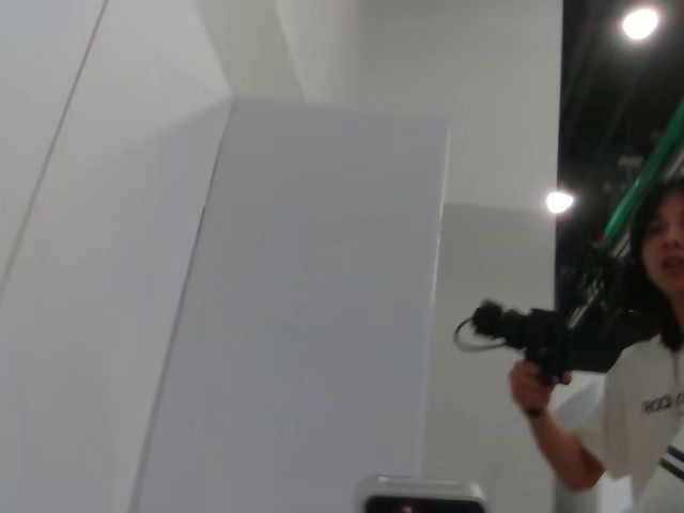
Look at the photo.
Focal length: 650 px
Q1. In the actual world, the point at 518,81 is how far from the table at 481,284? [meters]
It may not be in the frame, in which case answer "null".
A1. null

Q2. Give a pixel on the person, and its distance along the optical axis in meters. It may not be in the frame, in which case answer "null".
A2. 642,352, 1.3 meters

